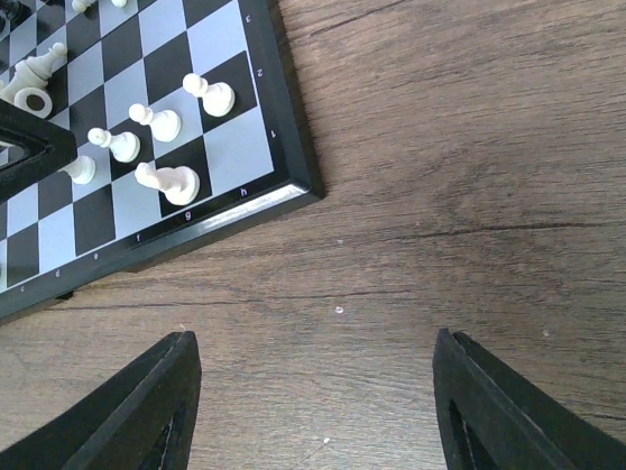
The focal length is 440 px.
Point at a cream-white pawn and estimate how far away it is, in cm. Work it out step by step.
Pixel: (180, 183)
Edges: (138, 165), (196, 194)
Apparent size = √((196 − 138)² + (194 − 165)²) = 65 px
Real size ≈ 2.8 cm
Depth = focal length × real size ÷ apparent size = 440 × 2.8 ÷ 65 = 19.0 cm
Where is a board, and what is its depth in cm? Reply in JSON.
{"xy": [200, 15], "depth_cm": 22.6}
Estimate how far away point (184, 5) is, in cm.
23.3
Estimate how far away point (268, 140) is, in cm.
18.9
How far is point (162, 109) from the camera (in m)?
0.224
